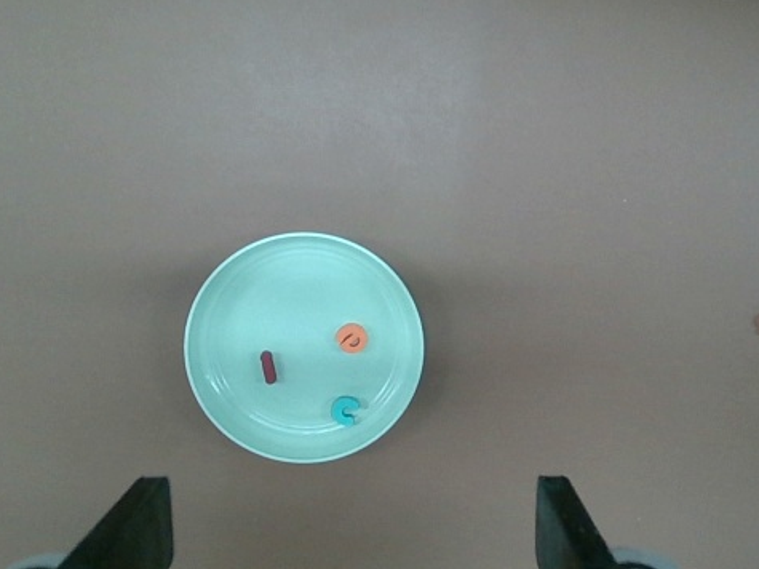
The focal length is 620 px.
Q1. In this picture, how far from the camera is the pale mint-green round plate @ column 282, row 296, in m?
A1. 0.528

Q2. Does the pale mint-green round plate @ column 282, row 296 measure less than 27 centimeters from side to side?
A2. yes

